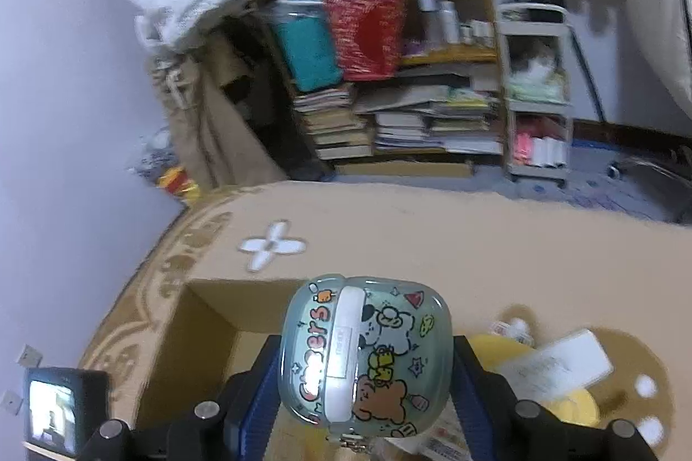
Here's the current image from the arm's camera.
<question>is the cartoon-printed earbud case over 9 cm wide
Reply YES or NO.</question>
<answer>NO</answer>
